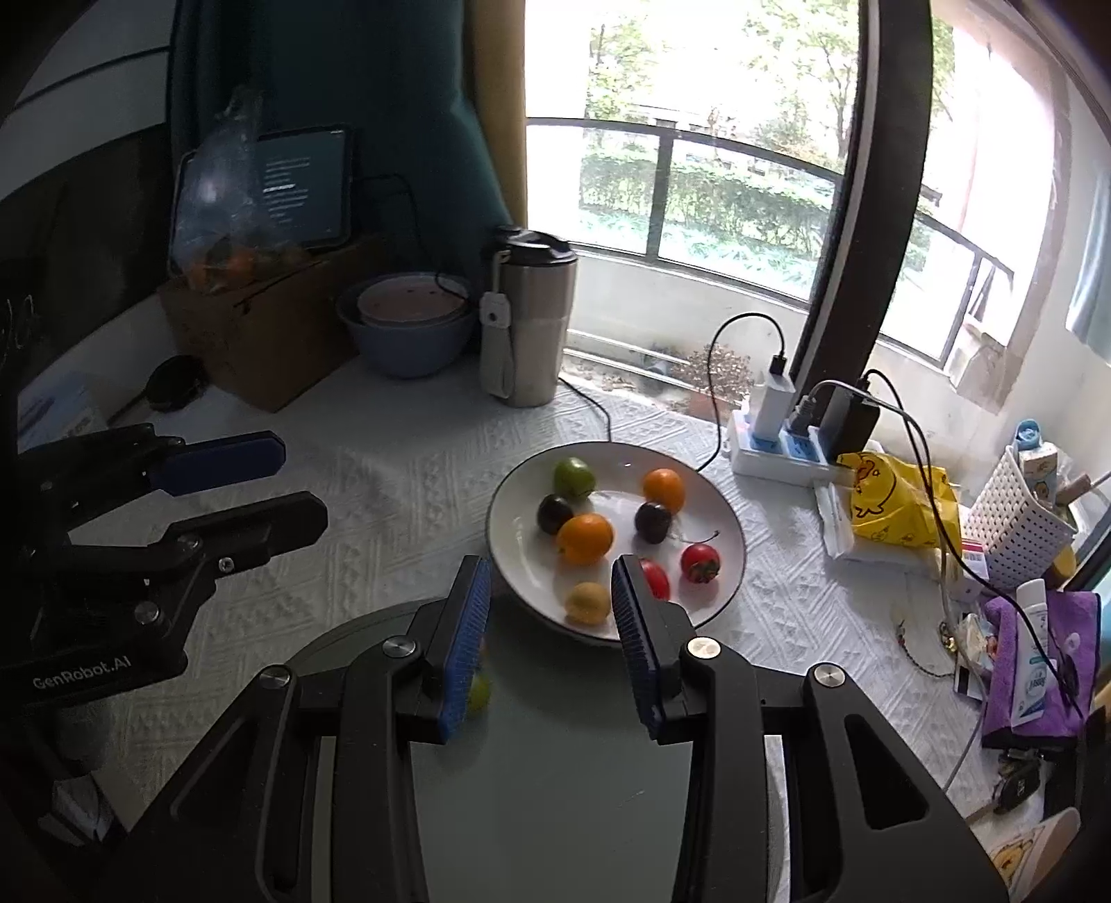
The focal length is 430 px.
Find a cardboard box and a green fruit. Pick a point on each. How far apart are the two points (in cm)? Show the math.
Cardboard box: pixel (257, 327), depth ≈ 32.3 cm
Green fruit: pixel (573, 476), depth ≈ 31.3 cm
Offset in the image plane ≈ 32.4 cm
Depth offset = 32.3 − 31.3 = 1.0 cm
Straight-line distance = √(offset in the image plane² + depth offset²) = √(32.4² + 1.0²) = 32.4 cm
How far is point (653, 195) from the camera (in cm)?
156.2
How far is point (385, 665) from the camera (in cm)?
7.1
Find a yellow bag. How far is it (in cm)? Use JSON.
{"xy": [896, 504], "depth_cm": 25.6}
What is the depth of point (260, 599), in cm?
23.6
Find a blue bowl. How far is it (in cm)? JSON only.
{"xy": [407, 334], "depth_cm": 38.4}
